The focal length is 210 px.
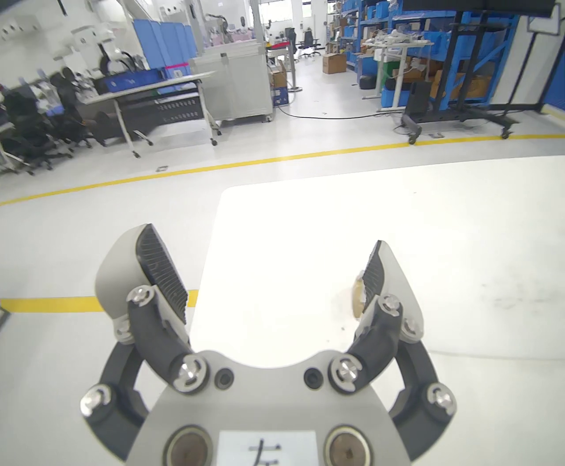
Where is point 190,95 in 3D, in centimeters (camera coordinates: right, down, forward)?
(-101.0, -166.2, 246.0)

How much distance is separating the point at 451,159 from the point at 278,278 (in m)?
2.14

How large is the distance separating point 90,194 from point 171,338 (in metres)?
2.72

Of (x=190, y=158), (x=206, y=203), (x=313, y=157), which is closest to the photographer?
(x=206, y=203)

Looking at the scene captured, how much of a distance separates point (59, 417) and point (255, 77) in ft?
11.40

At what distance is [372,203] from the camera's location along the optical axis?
417 mm

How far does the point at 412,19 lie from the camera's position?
2220 millimetres

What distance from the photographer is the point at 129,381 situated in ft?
0.23

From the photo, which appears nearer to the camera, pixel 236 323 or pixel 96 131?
pixel 236 323

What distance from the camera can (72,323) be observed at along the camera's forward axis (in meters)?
1.06

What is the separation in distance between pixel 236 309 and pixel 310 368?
0.26 m

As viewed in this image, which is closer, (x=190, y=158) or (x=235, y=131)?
(x=190, y=158)

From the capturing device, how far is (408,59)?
8.737ft

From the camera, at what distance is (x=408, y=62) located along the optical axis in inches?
105.07

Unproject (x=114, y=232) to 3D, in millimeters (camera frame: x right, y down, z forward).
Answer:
(-1222, -6, 1566)

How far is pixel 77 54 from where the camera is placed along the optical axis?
2636 millimetres

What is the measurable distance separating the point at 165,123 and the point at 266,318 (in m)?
3.06

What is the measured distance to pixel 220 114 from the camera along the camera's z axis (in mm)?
2916

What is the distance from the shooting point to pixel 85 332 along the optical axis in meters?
1.02

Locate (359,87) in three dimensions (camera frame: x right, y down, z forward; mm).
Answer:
(1555, -2659, 3722)

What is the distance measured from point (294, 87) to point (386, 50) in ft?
5.75

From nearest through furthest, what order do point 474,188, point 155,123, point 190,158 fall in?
point 474,188 → point 190,158 → point 155,123

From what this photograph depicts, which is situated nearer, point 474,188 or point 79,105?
point 474,188
